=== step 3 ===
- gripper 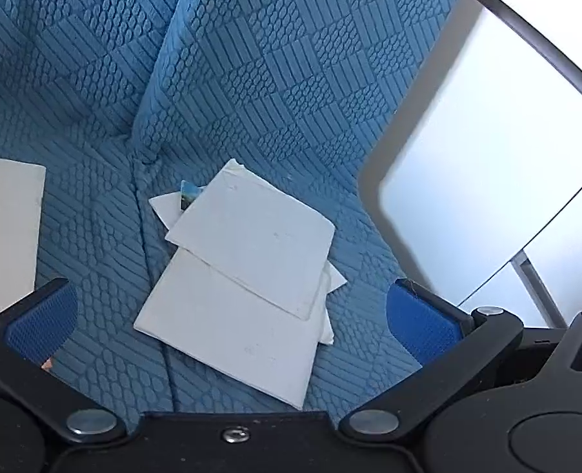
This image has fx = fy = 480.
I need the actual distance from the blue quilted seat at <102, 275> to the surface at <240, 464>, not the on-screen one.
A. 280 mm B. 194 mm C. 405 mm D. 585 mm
C. 405 mm

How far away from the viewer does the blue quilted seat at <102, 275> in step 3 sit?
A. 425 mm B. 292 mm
A. 425 mm

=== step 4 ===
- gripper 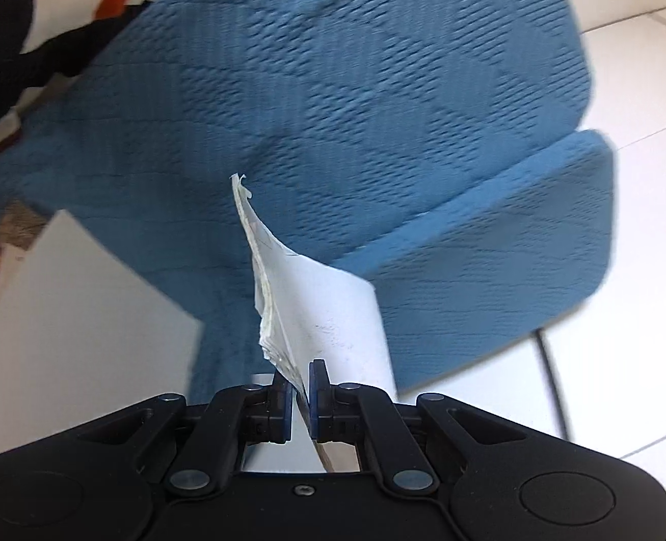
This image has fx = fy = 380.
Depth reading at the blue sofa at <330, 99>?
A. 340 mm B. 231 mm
A. 340 mm

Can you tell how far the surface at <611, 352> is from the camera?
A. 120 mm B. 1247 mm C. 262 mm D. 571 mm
D. 571 mm

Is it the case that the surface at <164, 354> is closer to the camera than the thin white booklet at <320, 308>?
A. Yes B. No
B. No

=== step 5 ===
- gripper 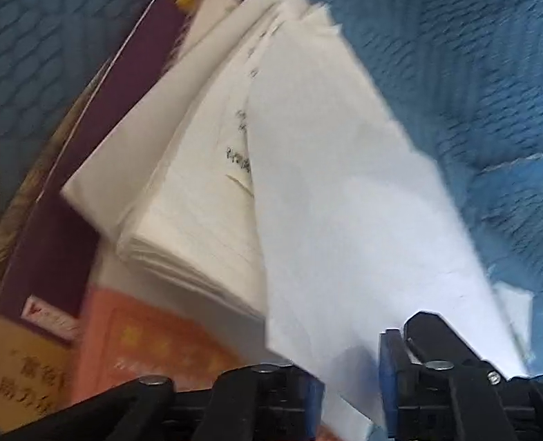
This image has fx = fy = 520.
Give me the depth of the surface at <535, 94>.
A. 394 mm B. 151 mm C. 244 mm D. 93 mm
A. 394 mm

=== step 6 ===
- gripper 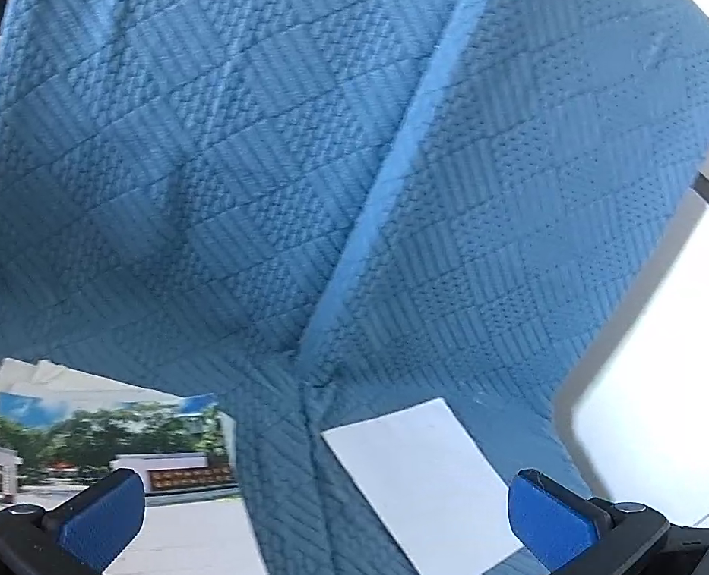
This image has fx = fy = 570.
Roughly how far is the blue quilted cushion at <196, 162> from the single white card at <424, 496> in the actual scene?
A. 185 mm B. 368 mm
B. 368 mm

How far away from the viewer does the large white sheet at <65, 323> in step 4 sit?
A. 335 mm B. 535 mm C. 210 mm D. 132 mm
C. 210 mm

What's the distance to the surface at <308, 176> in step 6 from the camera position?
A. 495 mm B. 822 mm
A. 495 mm

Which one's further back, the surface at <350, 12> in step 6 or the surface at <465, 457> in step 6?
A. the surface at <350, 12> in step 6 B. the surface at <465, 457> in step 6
B. the surface at <465, 457> in step 6

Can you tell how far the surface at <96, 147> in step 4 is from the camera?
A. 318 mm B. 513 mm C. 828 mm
A. 318 mm

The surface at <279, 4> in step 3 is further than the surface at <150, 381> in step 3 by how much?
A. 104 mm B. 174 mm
A. 104 mm

